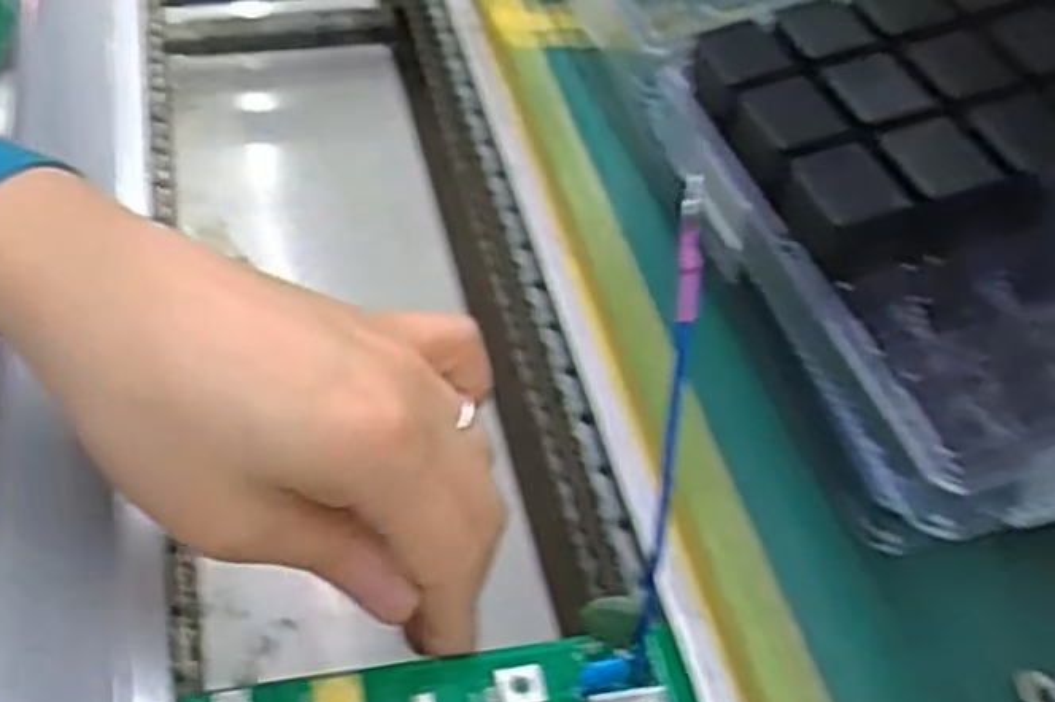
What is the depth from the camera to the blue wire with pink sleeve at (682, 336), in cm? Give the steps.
Edges: (698, 173), (644, 670)
Physical size across the line of sight ~ 11.8 cm
Apparent size = sqrt((698 - 644)**2 + (670 - 173)**2) = 500 px
Focal length ~ 1110 px
Distance from the camera = focal length * physical size / apparent size = 1110 * 11.8 / 500 = 26.2 cm
